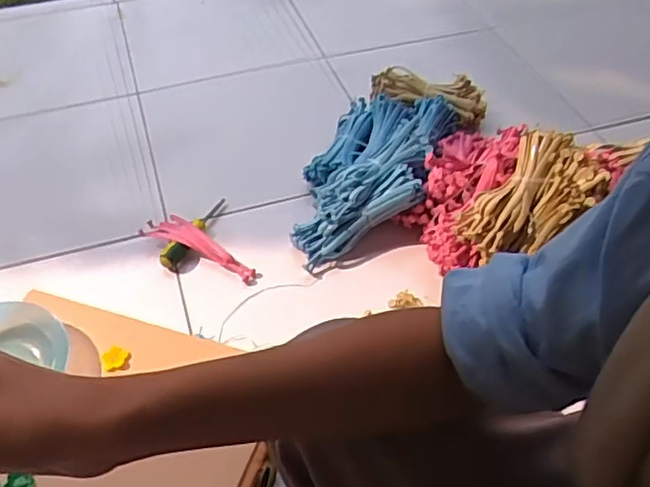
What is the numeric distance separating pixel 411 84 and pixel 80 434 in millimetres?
975

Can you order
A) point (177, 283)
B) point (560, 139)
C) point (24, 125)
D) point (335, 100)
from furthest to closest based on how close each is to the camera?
point (335, 100) > point (24, 125) > point (177, 283) > point (560, 139)

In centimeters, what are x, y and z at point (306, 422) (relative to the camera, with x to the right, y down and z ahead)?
(-1.0, 9.7, 33.6)

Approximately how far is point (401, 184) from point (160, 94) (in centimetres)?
56.4

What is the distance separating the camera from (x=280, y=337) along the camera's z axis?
852 millimetres

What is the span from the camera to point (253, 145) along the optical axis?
146.6 centimetres

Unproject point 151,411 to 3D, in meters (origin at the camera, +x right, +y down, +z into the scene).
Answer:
(-0.078, 0.075, 0.279)

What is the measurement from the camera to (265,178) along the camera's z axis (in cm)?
158.8

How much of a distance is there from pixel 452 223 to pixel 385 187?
0.126 meters

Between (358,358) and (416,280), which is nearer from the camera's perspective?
(358,358)

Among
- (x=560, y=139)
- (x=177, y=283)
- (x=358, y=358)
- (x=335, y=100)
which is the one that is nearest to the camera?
(x=358, y=358)

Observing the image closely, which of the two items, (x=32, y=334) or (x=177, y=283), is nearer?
(x=32, y=334)

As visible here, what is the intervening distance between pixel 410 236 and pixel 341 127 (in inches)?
9.40

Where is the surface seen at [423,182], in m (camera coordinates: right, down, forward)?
(0.145, -0.089, 0.913)

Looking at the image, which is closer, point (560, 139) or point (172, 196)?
point (560, 139)

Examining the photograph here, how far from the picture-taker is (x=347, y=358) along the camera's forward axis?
343mm

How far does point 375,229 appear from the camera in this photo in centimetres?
93.0

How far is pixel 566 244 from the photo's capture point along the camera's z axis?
31.4cm

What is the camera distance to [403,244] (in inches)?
36.92

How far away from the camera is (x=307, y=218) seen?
3.314 feet

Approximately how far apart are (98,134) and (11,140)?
0.180 meters

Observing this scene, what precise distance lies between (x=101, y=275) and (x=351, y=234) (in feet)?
1.241

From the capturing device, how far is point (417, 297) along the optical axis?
86.8 cm
